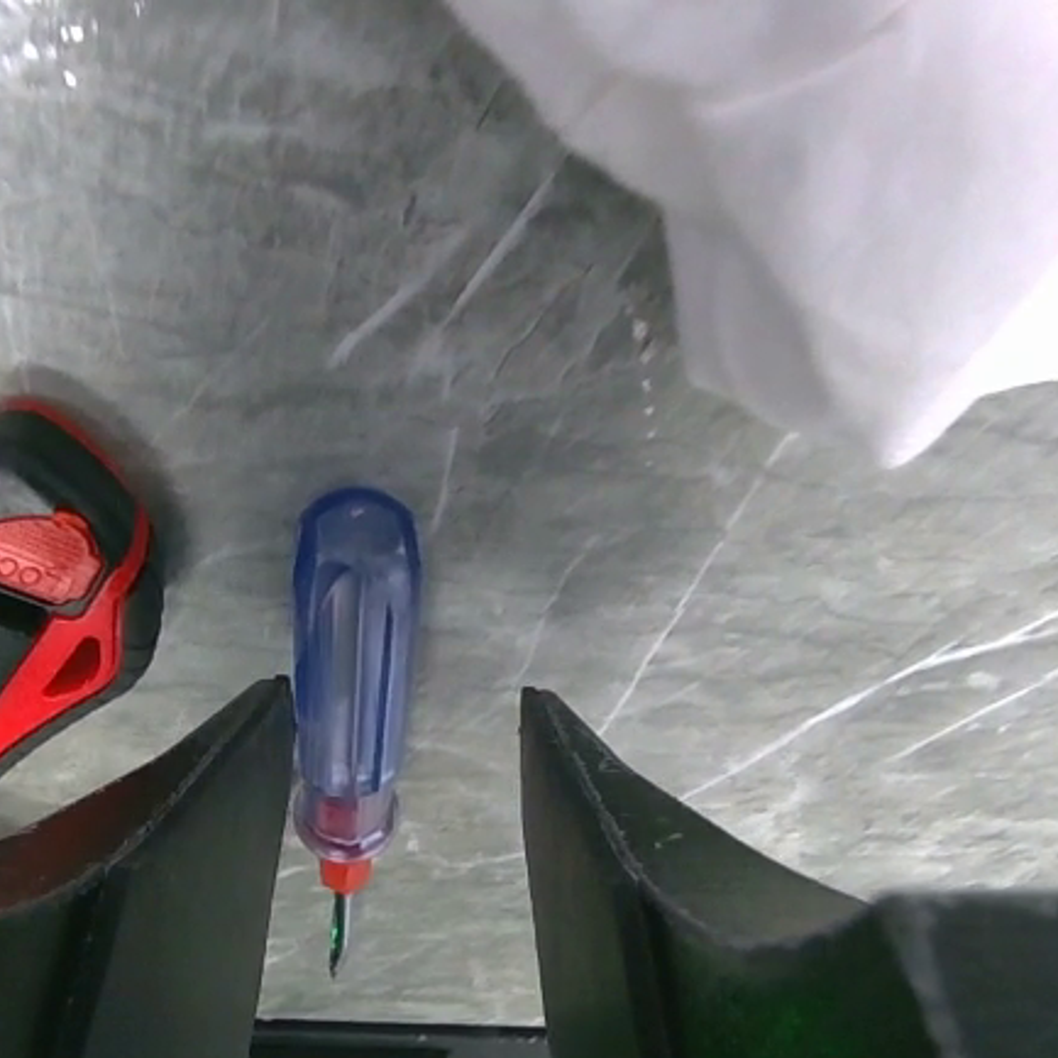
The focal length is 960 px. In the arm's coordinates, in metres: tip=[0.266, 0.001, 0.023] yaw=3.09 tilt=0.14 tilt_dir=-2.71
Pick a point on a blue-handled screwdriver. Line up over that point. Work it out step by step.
Blue-handled screwdriver: at (357, 648)
Where the gripper would land: (403, 683)
Offset right in the picture: about -0.007 m
Offset up in the picture: about 0.010 m
Picture right, in the arm's axes = (cos(yaw), sin(yaw)) = (cos(3.09), sin(3.09)) = (-0.999, 0.052)
Picture up, in the arm's axes = (-sin(yaw), cos(yaw)) = (-0.052, -0.999)
Move = offset right * picture right + offset up * picture up = -0.007 * (-0.999, 0.052) + 0.010 * (-0.052, -0.999) = (0.006, -0.010) m
Goal = tip + move = (0.266, 0.001) + (0.006, -0.010) = (0.272, -0.009) m
Distance to move = sqrt(0.006^2 + (-0.010)^2) = 0.012 m
Already lined up (within 0.02 m)? 0.012 < 0.02, so yes
